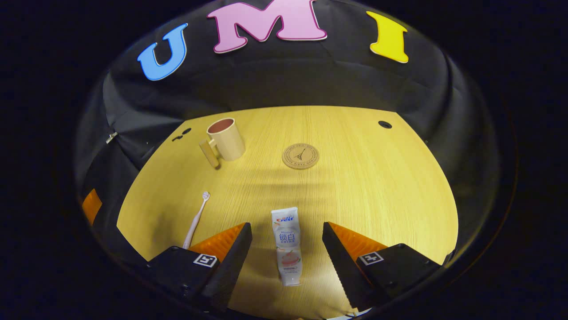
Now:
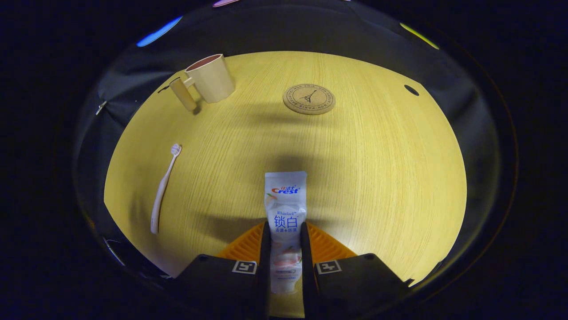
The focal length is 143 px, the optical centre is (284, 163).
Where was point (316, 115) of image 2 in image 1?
[306, 169]
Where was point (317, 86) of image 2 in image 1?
[306, 144]
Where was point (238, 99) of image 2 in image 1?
[249, 158]
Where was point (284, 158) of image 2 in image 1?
[287, 200]
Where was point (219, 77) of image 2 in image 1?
[234, 140]
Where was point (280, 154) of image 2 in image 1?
[284, 198]
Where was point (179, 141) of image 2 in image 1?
[206, 189]
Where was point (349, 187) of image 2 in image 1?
[332, 214]
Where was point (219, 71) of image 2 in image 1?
[234, 135]
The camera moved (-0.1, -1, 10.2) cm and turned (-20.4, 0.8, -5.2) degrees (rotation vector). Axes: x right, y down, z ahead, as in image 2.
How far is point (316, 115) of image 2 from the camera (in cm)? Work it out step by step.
In image 1: (306, 169)
Lens distortion: too large to triangulate
Depth ≈ 21.3 cm
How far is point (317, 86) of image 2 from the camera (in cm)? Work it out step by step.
In image 1: (306, 144)
Lens distortion: too large to triangulate
Depth ≈ 24.4 cm
